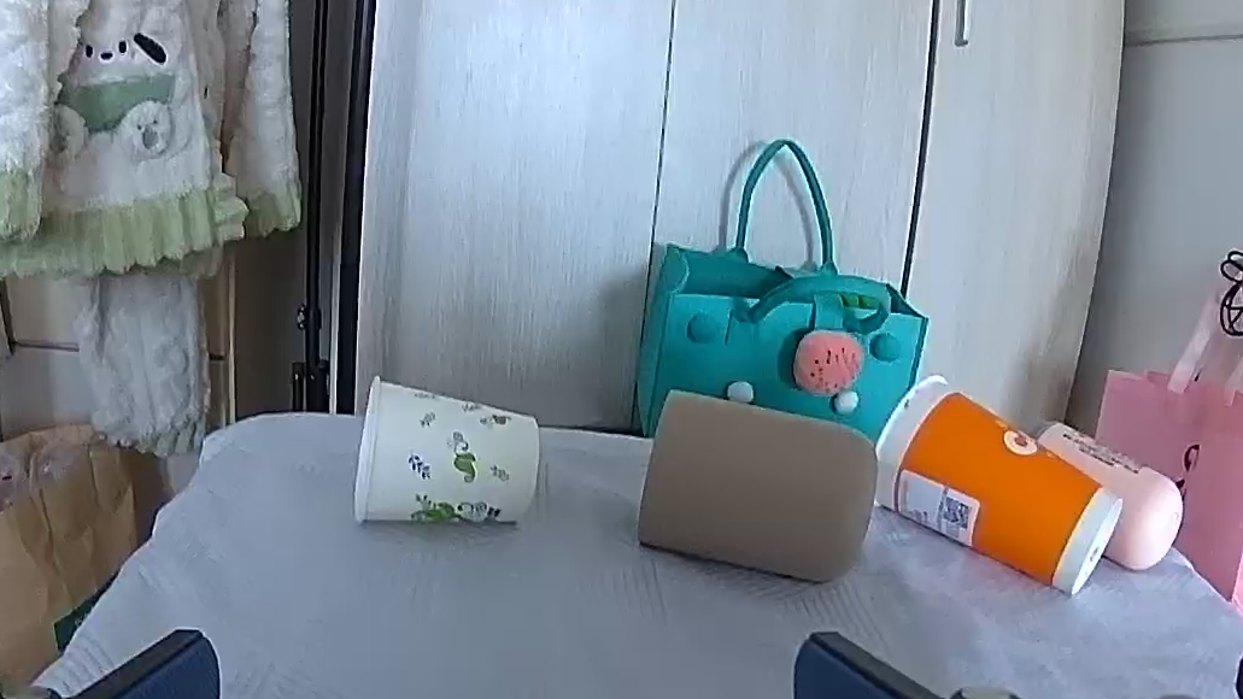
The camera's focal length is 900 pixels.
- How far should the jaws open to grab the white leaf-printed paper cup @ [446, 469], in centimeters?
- Approx. 5.7 cm
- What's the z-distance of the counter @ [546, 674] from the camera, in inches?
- Approx. 12.5 in
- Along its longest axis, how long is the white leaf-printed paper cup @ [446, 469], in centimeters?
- Approx. 8.5 cm
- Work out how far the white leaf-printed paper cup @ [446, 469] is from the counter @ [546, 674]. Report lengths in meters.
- Approx. 0.116 m
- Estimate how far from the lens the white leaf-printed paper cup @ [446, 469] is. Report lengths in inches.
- Approx. 15.8 in
